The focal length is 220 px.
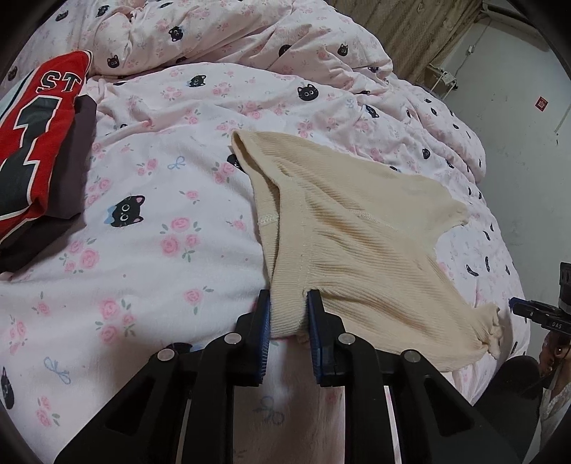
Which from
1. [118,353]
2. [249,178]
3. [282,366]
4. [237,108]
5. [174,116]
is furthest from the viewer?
[237,108]

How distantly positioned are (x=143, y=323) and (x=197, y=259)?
0.160ft

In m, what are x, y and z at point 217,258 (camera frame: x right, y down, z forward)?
(-0.040, 0.011, 0.123)

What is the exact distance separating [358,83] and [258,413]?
482 mm

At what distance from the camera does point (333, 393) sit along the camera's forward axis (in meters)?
0.10

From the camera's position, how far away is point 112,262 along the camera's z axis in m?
0.10

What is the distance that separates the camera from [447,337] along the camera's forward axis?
0.431 ft

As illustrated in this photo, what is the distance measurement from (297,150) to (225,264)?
0.14 metres

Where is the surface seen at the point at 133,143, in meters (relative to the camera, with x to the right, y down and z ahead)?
(-0.152, -0.096, 0.162)

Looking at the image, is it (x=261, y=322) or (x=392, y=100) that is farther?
(x=392, y=100)

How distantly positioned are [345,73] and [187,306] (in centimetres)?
42.7

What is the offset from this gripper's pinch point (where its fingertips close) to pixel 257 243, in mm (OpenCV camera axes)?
(-19, -33, 9)

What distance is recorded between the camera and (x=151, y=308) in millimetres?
91

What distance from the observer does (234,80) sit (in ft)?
0.82

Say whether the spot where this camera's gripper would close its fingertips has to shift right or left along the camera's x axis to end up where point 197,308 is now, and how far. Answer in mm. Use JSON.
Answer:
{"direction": "left", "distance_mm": 45}

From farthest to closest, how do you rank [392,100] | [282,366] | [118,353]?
[392,100]
[282,366]
[118,353]

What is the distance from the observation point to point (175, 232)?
121 millimetres

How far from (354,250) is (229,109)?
0.23 metres

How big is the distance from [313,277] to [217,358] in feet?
0.25

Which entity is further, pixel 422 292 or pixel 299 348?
pixel 422 292

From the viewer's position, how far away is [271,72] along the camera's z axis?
0.27 metres

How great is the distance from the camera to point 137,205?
0.13 metres

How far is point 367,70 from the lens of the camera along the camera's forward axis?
0.34 m

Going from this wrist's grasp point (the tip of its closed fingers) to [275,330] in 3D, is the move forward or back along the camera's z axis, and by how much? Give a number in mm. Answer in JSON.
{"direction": "back", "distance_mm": 22}

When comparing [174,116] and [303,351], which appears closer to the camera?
[303,351]

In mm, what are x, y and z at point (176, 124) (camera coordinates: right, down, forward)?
(-125, -131, 200)

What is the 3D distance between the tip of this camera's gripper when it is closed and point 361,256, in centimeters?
6.1
